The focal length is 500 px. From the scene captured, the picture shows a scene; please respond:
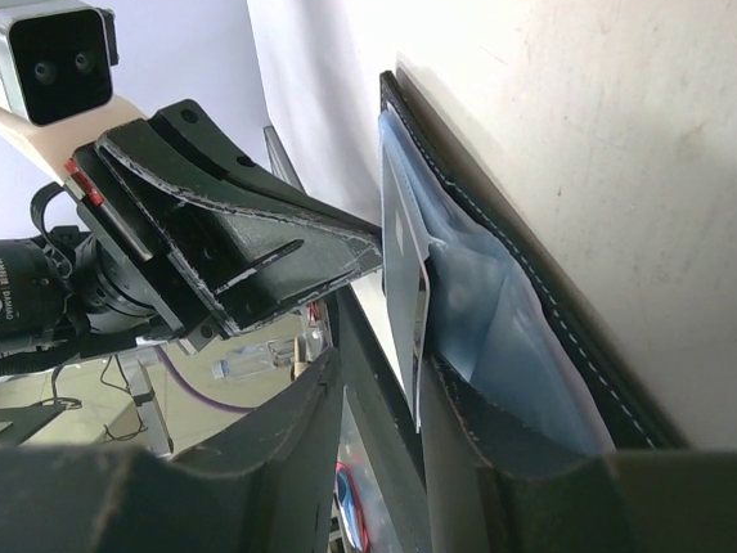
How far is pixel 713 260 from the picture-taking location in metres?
0.064

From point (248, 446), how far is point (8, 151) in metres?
0.721

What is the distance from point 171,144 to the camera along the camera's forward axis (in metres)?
0.217

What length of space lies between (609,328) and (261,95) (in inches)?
27.28

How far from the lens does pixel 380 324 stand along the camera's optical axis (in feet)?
0.928

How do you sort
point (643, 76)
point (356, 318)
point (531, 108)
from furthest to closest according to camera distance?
1. point (356, 318)
2. point (531, 108)
3. point (643, 76)

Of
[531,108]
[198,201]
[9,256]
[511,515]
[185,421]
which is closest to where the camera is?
[511,515]

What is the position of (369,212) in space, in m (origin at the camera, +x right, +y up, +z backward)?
(0.001, 0.030, -0.241)

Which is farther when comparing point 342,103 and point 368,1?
point 342,103

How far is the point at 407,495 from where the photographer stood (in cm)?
29.2

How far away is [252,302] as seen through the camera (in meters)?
0.228

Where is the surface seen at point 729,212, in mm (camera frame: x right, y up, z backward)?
(44, 8, -60)

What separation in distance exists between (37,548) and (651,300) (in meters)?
0.079

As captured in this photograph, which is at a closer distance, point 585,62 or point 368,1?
point 585,62

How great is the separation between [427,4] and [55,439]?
1003 millimetres

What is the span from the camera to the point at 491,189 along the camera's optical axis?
11.8 centimetres

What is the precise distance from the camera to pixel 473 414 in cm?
9.1

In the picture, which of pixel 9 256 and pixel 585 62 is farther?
pixel 9 256

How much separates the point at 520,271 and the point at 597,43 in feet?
0.143

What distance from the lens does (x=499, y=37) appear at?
0.101 m

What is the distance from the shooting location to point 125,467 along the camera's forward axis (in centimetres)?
3.3

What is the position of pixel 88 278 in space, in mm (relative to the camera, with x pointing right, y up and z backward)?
(-143, -1, -259)

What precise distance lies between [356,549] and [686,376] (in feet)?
2.377
